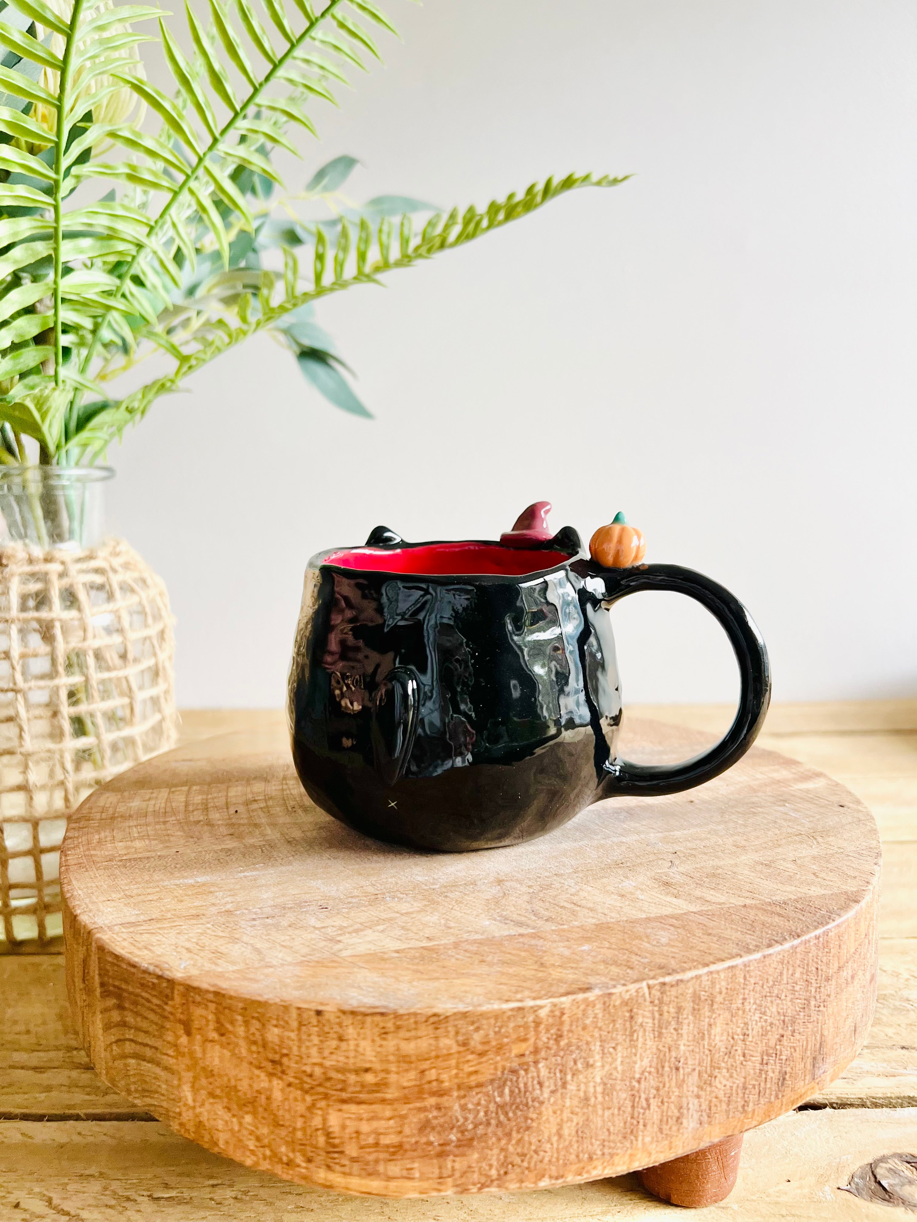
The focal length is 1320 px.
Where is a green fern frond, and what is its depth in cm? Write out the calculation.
Position in the image: (291, 301)
Edges: (71, 442), (624, 178)
Size in pixels = √((624 − 71)² + (442 − 178)²) = 613 px
True size ≈ 22.1 cm
Distance from the camera = focal length × true size / size in pixels = 1320 × 22.1 / 613 = 47.6 cm
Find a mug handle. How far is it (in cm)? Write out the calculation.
Position in the image: (746, 670)
Edges: (685, 569), (700, 782)
Size in pixels = √((700 − 685)² + (782 − 569)²) = 214 px
True size ≈ 6.0 cm
Distance from the camera = focal length × true size / size in pixels = 1320 × 6.0 / 214 = 37.0 cm
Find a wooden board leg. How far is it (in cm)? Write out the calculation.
Position in the image: (696, 1174)
Edges: (648, 1192), (740, 1156)
Size in pixels = √((740 − 648)² + (1192 − 1156)²) = 99 px
True size ≈ 2.6 cm
Distance from the camera = focal length × true size / size in pixels = 1320 × 2.6 / 99 = 34.7 cm
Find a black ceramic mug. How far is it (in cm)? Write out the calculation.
Position in the image: (482, 688)
Edges: (291, 696), (768, 673)
Size in pixels = √((768 − 291)² + (696 − 673)²) = 478 px
True size ≈ 12.7 cm
Distance from the camera = focal length × true size / size in pixels = 1320 × 12.7 / 478 = 35.1 cm
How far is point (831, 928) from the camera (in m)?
0.316
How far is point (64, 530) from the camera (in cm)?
46.4
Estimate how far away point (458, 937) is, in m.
0.317
